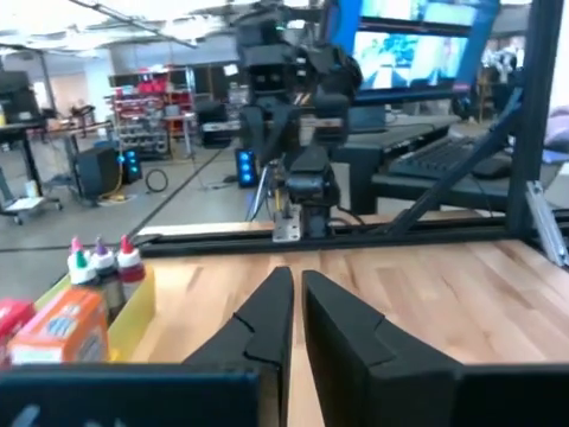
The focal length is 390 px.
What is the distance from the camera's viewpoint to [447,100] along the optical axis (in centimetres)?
127.8

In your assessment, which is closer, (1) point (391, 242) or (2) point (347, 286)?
(2) point (347, 286)

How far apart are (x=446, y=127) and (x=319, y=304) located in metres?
1.293

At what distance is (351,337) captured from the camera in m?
0.068

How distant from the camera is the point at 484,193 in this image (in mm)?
812

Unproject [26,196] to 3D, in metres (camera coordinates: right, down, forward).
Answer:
(-2.842, -0.190, 4.039)

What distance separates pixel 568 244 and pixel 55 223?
405.2cm

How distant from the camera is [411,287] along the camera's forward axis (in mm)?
572

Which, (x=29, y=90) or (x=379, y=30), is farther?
(x=29, y=90)

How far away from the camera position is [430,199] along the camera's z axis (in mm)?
690

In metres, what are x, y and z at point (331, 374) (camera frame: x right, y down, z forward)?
(0.009, 0.032, 0.078)

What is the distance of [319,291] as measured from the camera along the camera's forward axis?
0.295 feet

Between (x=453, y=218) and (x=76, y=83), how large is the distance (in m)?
5.215

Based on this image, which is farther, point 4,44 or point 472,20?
point 4,44

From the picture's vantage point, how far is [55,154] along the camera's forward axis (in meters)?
4.424

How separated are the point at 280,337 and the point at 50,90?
18.698 feet

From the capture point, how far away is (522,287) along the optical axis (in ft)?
1.815

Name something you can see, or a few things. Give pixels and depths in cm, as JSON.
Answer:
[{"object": "small capped bottles", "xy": [101, 261], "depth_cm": 50.2}]
